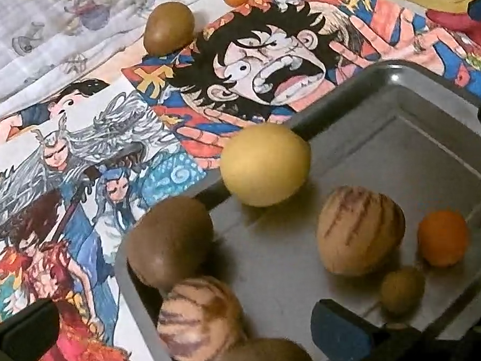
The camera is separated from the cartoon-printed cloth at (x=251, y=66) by 37.6 cm.
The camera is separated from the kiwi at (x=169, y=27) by 40.9 cm.
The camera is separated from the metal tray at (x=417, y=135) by 26.6 cm.
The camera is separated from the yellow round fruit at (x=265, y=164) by 24.9 cm.
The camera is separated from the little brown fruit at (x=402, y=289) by 18.9 cm.
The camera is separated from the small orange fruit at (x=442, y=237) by 19.2 cm.
